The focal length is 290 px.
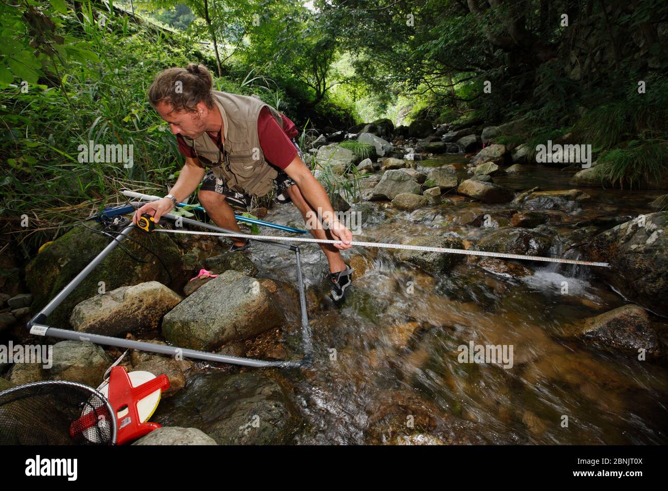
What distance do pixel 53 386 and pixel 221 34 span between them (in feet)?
33.2

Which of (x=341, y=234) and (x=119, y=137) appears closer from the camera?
(x=341, y=234)

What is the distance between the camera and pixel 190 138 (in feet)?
7.69

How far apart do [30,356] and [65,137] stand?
2639 mm

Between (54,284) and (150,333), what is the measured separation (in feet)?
3.30

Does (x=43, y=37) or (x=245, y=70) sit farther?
(x=245, y=70)

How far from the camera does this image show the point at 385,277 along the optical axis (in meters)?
3.48

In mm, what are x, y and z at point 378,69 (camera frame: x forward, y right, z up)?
(14906, 2310, 9172)

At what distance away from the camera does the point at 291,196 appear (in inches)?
110

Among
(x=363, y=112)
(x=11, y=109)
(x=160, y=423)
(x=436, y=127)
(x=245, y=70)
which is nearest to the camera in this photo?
(x=160, y=423)

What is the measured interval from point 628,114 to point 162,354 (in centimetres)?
895

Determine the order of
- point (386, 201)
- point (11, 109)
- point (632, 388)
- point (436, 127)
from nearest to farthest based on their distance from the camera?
1. point (632, 388)
2. point (11, 109)
3. point (386, 201)
4. point (436, 127)

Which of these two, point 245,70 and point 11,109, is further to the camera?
point 245,70

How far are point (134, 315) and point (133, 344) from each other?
1.98 ft

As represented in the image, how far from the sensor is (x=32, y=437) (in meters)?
1.27

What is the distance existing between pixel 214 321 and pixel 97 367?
77cm

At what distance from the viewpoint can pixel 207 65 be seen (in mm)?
11021

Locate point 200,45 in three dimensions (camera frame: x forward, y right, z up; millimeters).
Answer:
(9311, -4338, 6520)

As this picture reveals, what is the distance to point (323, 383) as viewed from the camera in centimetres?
209

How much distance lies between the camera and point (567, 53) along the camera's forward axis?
8.86 m

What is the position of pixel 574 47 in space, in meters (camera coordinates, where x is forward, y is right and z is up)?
(8.80, 7.40, 6.11)

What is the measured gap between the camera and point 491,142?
1038 centimetres

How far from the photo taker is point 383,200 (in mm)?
5992
